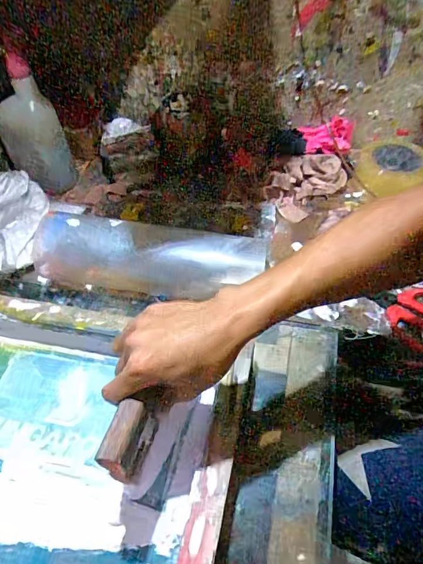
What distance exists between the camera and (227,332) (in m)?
0.326

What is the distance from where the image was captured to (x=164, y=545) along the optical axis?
373mm

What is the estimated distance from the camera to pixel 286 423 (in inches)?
18.17

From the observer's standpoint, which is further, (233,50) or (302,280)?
(233,50)

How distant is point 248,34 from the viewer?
0.605 m

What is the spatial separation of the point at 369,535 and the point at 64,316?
0.421 metres

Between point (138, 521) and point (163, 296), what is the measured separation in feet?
0.898

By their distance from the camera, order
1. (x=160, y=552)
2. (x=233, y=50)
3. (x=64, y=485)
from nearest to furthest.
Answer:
(x=160, y=552) < (x=64, y=485) < (x=233, y=50)

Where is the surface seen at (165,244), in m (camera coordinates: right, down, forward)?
(-0.060, -0.050, 0.528)

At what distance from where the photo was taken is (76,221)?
537mm

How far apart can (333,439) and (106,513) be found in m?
0.254

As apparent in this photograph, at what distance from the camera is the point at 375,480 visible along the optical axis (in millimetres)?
442

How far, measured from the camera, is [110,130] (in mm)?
748

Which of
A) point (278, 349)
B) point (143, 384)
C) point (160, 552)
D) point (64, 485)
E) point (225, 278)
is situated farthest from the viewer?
point (225, 278)

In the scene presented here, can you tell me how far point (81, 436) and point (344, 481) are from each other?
296 mm

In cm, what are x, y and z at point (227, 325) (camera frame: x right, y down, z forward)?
(1.3, 3.6, 32.7)

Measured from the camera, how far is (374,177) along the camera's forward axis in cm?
65.9

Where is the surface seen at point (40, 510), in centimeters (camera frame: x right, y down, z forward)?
(-17.0, 22.7, 39.4)

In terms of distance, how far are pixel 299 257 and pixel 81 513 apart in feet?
1.073

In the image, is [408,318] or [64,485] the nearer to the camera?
[64,485]

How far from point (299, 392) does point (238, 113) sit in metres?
0.500

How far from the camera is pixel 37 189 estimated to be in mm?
606

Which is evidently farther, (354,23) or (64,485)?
(354,23)
